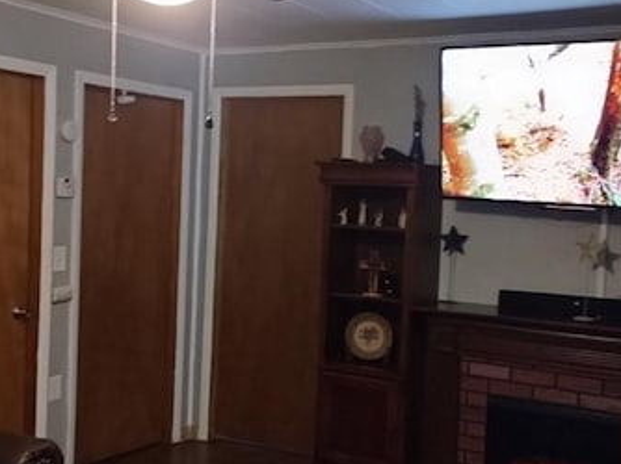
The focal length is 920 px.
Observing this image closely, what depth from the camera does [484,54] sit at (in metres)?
4.25

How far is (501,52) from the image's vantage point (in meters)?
4.20

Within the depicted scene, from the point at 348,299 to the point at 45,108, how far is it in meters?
1.72

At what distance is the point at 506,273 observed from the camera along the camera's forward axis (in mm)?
4574

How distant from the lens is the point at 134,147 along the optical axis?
16.1 feet

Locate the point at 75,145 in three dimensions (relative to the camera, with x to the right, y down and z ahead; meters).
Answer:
(-1.14, -0.42, 4.46)

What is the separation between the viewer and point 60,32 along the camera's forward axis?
435cm

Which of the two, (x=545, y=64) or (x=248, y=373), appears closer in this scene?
(x=545, y=64)

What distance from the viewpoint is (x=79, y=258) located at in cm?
455

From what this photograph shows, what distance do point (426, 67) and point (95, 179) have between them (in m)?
1.78

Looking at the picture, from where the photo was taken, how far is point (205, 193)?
535 cm

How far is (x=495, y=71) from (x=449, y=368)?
1394 mm

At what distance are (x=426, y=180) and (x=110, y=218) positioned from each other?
5.38ft

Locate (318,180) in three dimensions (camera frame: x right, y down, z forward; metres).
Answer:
(0.05, -0.28, 5.07)

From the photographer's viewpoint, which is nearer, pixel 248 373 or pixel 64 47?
pixel 64 47

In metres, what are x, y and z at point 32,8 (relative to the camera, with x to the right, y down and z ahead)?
(-1.26, -1.01, 4.18)

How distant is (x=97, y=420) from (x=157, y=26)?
205cm

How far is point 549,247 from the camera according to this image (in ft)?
14.7

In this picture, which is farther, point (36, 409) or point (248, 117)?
point (248, 117)

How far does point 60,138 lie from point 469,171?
6.37 feet

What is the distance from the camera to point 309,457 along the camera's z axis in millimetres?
5118
